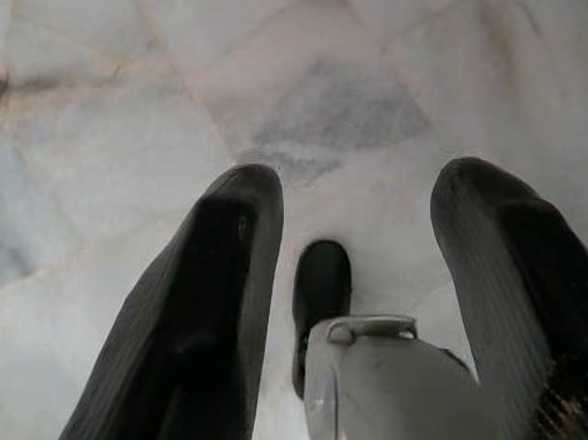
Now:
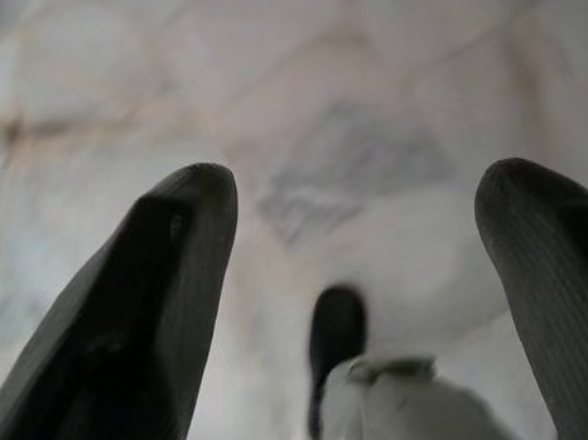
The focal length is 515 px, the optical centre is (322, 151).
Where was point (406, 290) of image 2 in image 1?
[384, 239]
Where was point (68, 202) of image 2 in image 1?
[54, 154]
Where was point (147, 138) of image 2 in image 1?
[132, 93]
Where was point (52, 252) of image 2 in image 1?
[37, 202]
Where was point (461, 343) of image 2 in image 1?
[436, 290]
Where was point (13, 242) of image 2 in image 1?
out of view
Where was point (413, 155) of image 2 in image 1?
[390, 110]
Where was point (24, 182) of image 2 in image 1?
[11, 135]
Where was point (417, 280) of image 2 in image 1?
[393, 229]
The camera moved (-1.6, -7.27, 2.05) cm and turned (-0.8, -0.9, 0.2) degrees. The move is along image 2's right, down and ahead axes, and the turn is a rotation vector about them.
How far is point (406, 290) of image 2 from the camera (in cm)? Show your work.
In image 1: (384, 239)
Lens distortion: small
With the camera's turn undone = (384, 239) rotated by (0.8, 0.9, -0.2) degrees = (392, 232)
Shift in y = 232 − 290 = -58 px
Pixels from centre = 232 − 151 = 81 px
Depth = (focal length × move down − pixels from centre × move ahead) ÷ shift = (515 × (-7.27) − 81 × 2.05) ÷ (-58) = (-3744.05 − 166.05) ÷ (-58) = -3910.1 ÷ (-58) = 67.4 cm
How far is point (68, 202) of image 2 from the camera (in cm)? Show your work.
In image 1: (54, 154)
Lens distortion: small
With the camera's turn undone = (54, 154) rotated by (0.8, 0.9, -0.2) degrees = (64, 148)
Shift in y = 148 − 202 = -54 px
Pixels from centre = 148 − 151 = -3 px
Depth = (focal length × move down − pixels from centre × move ahead) ÷ shift = (515 × (-7.27) − (-3) × 2.05) ÷ (-54) = (-3744.05 − (-6.15)) ÷ (-54) = -3737.9 ÷ (-54) = 69.2 cm
